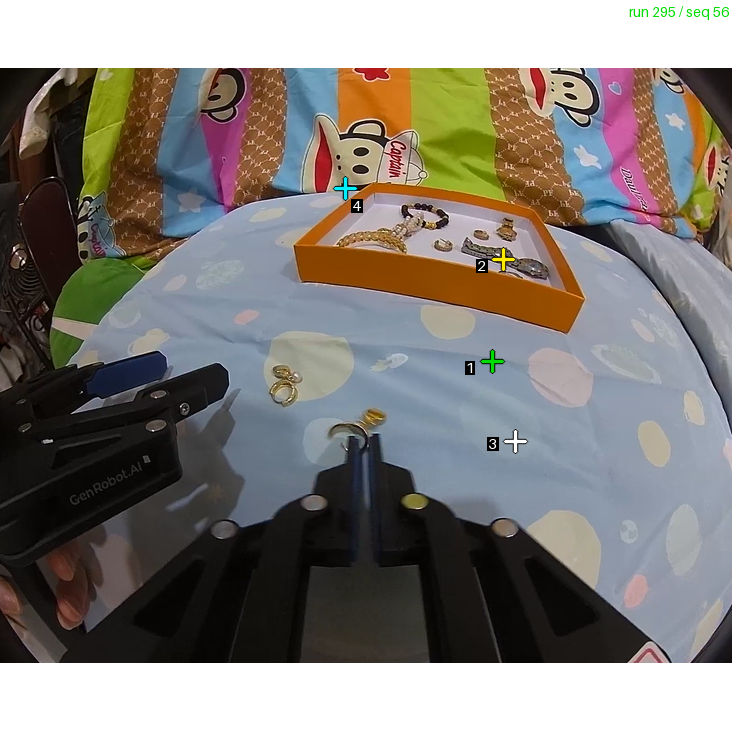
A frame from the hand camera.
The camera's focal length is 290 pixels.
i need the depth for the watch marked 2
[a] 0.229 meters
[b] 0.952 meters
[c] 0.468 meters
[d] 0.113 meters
a
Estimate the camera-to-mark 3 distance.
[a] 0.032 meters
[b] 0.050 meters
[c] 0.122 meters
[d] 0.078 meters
c
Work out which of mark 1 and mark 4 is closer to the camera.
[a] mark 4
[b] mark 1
b
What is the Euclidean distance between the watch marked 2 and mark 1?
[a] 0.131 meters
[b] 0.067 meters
a
